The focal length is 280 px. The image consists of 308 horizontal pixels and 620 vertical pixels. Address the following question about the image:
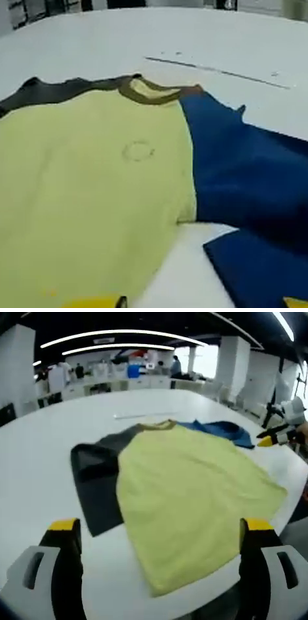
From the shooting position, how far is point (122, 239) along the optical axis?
200 mm

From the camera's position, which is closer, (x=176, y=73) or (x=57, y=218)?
(x=57, y=218)

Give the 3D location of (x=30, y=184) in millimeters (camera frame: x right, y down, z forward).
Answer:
(-129, 29, 267)

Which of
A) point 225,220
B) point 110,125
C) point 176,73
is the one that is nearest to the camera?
point 225,220

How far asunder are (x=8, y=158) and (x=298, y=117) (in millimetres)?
362

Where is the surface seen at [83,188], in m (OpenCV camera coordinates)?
(-0.067, 0.031, 0.252)

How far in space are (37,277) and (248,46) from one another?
57.1cm

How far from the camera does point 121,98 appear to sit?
0.380 metres

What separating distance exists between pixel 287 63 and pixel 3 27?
641.7 centimetres

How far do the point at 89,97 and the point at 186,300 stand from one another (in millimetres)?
319

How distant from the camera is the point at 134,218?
0.704 ft

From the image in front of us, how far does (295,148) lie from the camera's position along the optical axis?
0.249m

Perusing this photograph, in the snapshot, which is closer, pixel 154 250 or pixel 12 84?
pixel 154 250

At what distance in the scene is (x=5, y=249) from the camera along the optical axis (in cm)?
20.6

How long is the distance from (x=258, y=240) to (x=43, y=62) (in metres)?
0.679

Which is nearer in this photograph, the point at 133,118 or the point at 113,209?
the point at 113,209

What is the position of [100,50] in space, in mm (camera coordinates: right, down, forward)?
(-138, -254, 642)

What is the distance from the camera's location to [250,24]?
73.4cm

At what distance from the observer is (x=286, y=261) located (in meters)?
0.161

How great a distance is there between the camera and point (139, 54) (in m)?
0.569

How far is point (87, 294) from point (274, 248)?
13.4 centimetres

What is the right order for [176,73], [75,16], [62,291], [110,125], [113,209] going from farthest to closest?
[75,16] > [176,73] > [110,125] > [113,209] > [62,291]

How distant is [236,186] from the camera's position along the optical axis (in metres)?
0.218
